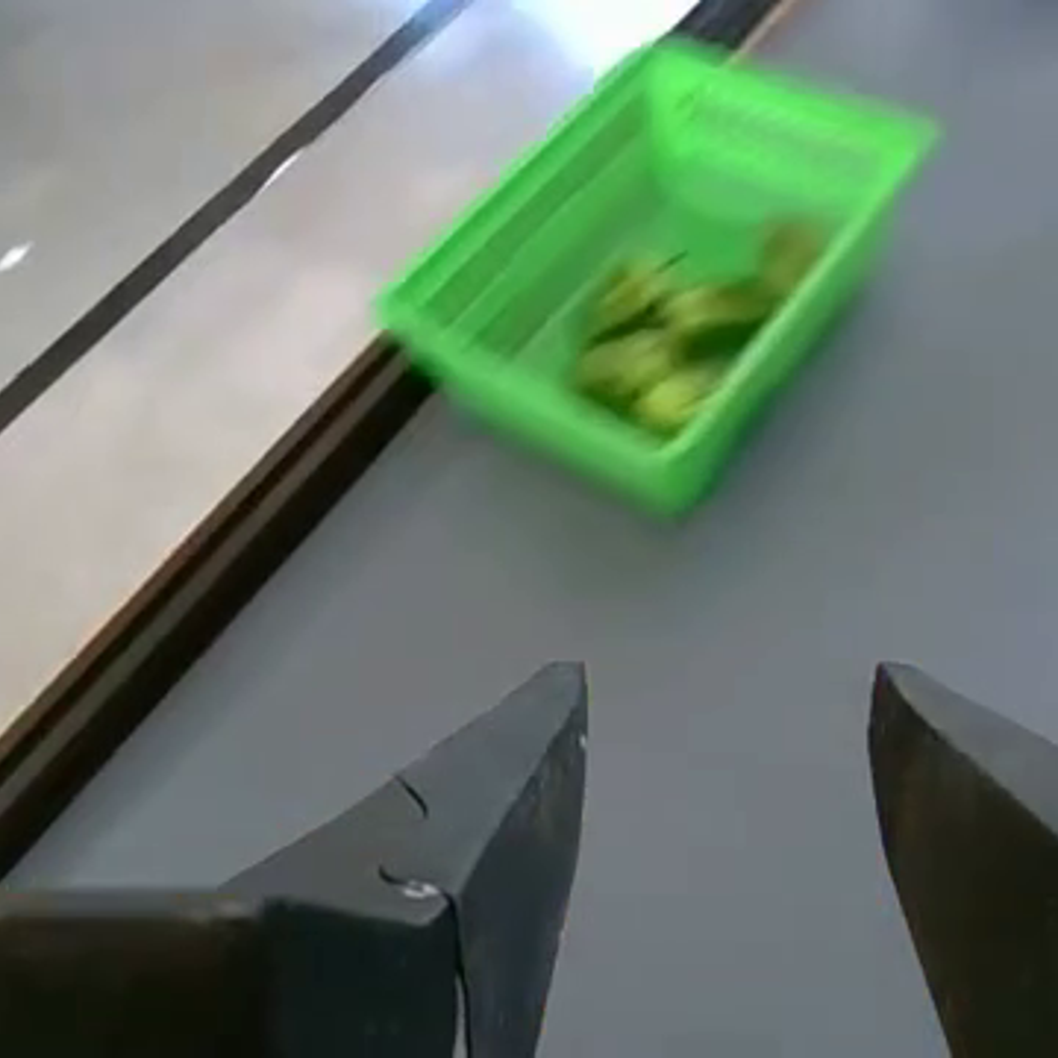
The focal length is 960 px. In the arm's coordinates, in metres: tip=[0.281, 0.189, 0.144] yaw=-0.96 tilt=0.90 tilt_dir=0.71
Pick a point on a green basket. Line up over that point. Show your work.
Green basket: pixel (656, 265)
Spot straight below the gripper: (765, 932)
Gap right in the image ≈ -0.024 m
Gap up in the image ≈ 0.210 m
Image right, in the arm's axes = (cos(yaw), sin(yaw)) = (cos(-0.96), sin(-0.96)) = (0.574, -0.819)
Image up, in the arm's axes = (-sin(yaw), cos(yaw)) = (0.819, 0.574)
Move = gap right * image right + gap up * image up = -0.024 * (0.574, -0.819) + 0.210 * (0.819, 0.574) = (0.158, 0.140) m
New position = tip + move = (0.281, 0.189) + (0.158, 0.140) = (0.439, 0.329) m
Length of the move = sqrt(0.158^2 + 0.140^2) = 0.211 m
Lined up already (within 0.02 m)? 0.211 >= 0.02, so no
